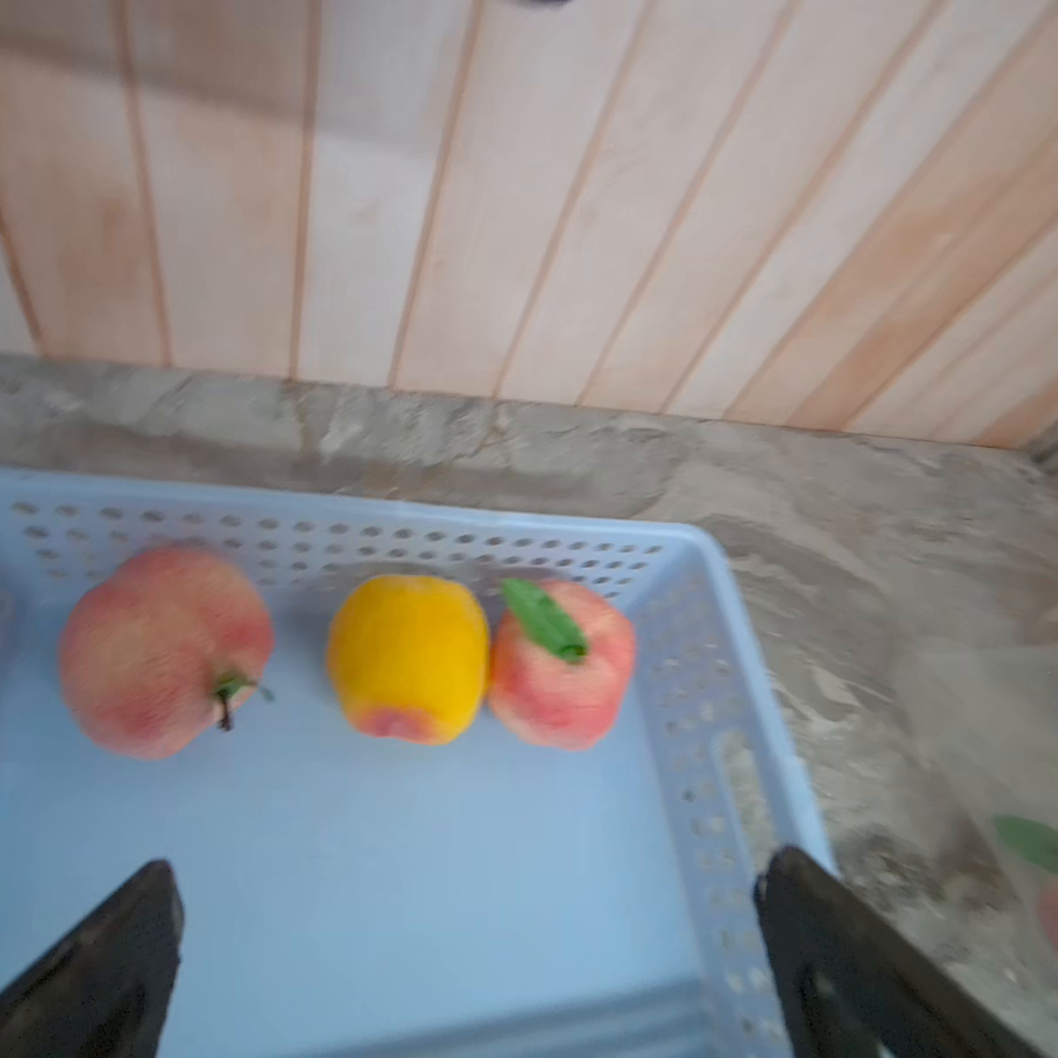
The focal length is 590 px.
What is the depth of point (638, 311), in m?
0.392
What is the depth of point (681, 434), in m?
0.465
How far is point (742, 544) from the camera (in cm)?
42.4
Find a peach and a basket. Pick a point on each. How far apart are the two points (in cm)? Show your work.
Peach: pixel (167, 637), depth: about 21.6 cm
Basket: pixel (485, 894), depth: about 26.6 cm
Gap in the image plane: about 16.4 cm
Depth gap = 26.6 - 21.6 = 5.0 cm
Distance = sqrt(gap in the image plane^2 + depth gap^2) = sqrt(16.4^2 + 5.0^2) = 17.1 cm
